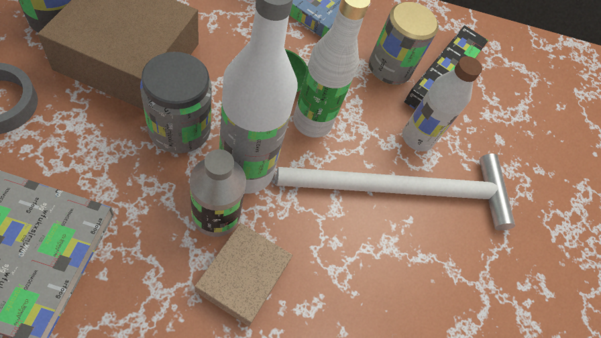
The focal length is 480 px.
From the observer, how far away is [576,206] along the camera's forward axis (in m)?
0.715

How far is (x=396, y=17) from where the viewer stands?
2.230 feet

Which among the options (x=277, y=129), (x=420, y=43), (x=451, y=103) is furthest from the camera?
(x=420, y=43)

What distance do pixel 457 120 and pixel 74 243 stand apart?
1.874ft

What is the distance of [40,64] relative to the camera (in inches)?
26.25

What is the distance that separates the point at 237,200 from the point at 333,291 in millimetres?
172

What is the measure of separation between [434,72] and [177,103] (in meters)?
0.413

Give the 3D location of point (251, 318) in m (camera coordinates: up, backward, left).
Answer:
(-0.166, -0.528, 0.055)

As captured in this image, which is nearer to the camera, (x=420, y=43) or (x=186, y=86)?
(x=186, y=86)

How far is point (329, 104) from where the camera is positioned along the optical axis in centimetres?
62.0

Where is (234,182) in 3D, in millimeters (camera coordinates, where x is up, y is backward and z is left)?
(-15, -509, 71)

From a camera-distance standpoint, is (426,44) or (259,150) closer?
(259,150)

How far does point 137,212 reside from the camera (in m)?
0.589

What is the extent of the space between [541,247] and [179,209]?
500 mm

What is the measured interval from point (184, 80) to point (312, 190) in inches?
8.74

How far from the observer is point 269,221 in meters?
0.615

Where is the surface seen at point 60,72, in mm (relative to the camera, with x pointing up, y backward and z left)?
(134, -663, 335)

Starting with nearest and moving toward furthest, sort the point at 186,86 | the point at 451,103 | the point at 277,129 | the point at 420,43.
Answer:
the point at 277,129 < the point at 186,86 < the point at 451,103 < the point at 420,43

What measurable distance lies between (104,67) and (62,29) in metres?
0.075

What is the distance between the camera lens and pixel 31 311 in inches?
19.45

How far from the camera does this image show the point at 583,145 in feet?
2.546

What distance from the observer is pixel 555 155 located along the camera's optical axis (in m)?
0.755
